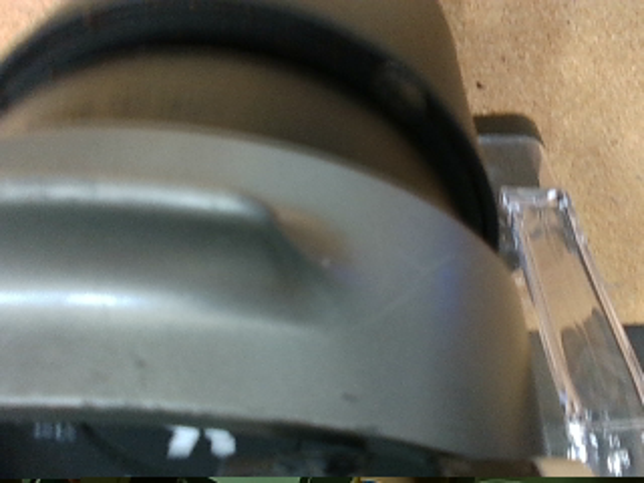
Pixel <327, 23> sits 4.1 in from the camera.
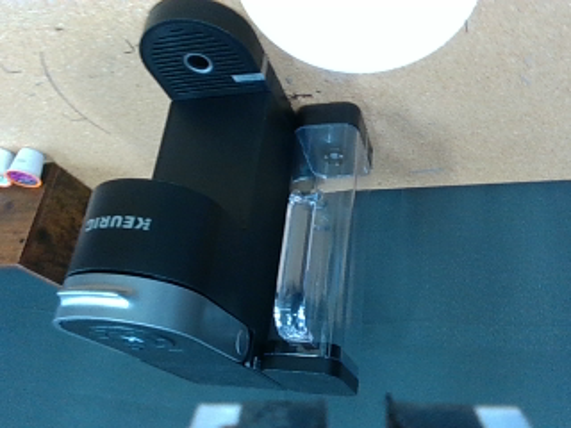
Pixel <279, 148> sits 23.4 in from the camera.
